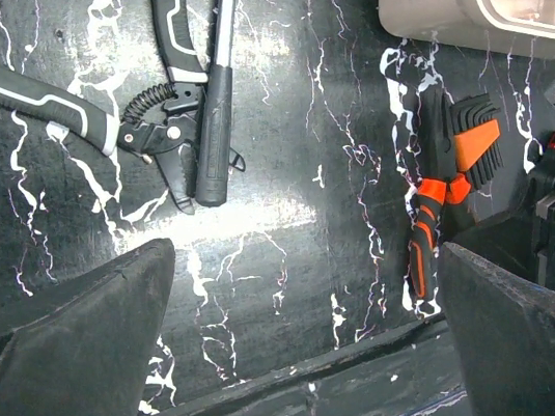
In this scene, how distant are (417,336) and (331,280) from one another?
0.103 metres

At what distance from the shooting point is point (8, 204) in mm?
241

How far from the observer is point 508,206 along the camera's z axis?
0.384 metres

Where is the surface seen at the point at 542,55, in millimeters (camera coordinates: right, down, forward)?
(212, -122, 339)

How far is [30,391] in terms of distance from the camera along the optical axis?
78 mm

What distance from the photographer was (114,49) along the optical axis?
24.8 centimetres

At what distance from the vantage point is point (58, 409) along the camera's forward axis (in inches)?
3.42

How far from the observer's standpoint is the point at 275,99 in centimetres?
28.7

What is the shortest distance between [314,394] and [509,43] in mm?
288

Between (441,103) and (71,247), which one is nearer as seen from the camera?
(71,247)

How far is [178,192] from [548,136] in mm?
334

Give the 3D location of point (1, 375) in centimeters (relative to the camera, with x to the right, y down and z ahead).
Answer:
(-4.2, 2.5, 7.1)

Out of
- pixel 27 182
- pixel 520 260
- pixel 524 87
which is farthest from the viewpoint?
pixel 524 87

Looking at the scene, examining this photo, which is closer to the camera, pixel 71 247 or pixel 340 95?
pixel 71 247

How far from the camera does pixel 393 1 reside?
0.271m

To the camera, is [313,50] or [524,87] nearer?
[313,50]

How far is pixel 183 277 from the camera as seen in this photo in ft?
0.928

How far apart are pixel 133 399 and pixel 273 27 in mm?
230

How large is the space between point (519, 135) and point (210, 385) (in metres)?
0.322

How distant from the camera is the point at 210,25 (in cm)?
26.5

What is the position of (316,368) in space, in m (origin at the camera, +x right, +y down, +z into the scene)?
(0.030, 0.119, 0.333)

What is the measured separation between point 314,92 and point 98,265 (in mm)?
170

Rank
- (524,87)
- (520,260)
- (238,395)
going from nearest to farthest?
(520,260)
(238,395)
(524,87)
